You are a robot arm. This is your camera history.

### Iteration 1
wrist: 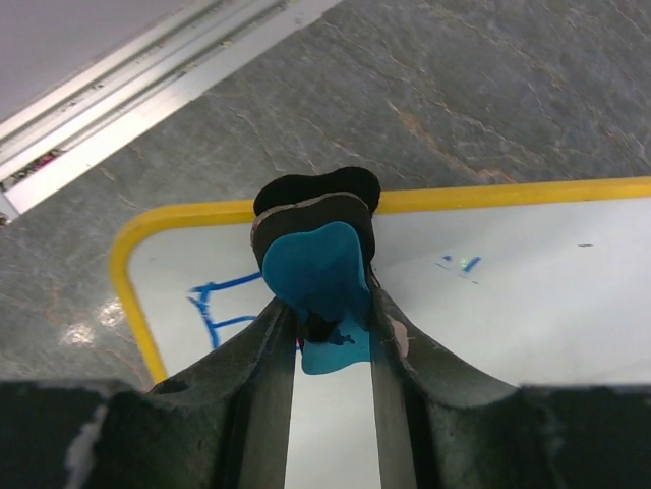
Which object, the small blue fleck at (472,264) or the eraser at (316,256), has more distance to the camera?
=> Farther: the small blue fleck
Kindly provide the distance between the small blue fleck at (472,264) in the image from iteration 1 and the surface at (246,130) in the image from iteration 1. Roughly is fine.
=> About 9 inches.
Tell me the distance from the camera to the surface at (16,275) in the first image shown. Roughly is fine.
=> Estimated at 12 inches.

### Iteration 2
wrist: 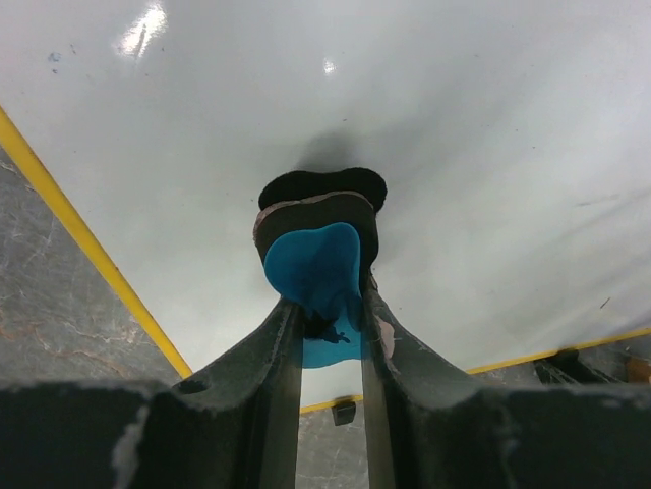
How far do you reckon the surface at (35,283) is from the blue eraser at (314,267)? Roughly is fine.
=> I get 10 inches.
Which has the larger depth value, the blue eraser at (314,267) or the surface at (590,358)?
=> The farther one is the surface at (590,358).
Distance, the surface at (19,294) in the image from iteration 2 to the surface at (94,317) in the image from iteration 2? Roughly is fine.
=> Around 2 inches.
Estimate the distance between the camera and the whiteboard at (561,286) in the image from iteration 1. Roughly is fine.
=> About 7 inches.
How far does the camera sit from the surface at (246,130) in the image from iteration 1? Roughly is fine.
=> 13 inches, roughly.
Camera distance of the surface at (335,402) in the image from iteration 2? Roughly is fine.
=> Around 12 inches.
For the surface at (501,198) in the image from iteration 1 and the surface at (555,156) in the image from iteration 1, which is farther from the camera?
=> It would be the surface at (555,156) in the image from iteration 1.
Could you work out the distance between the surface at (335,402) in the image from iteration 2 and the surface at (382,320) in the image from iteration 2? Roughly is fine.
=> 8 inches or so.
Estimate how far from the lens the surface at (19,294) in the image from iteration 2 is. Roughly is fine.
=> Maybe 12 inches.
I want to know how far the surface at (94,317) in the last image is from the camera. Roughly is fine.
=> It's about 12 inches away.
